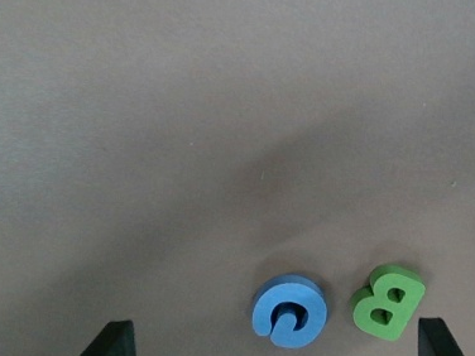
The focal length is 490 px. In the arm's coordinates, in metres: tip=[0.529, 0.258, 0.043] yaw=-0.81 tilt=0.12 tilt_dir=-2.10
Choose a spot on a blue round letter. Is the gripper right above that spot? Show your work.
Blue round letter: pixel (286, 311)
Going straight down, the gripper lands at: (278, 263)
Gap right in the image ≈ 0.003 m
Gap up in the image ≈ -0.020 m
Image right, in the arm's axes = (cos(yaw), sin(yaw)) = (cos(-0.81), sin(-0.81)) = (0.689, -0.724)
Image up, in the arm's axes = (-sin(yaw), cos(yaw)) = (0.724, 0.689)
Move = gap right × image right + gap up × image up = 0.003 × (0.689, -0.724) + (-0.020) × (0.724, 0.689) = (-0.012, -0.016) m
New position = tip + move = (0.529, 0.258) + (-0.012, -0.016) = (0.517, 0.242) m
Length of the move = √((-0.012)² + (-0.016)²) = 0.02000 m
Lined up (within 0.02 m)? 0.02000 ≥ 0.02, so no
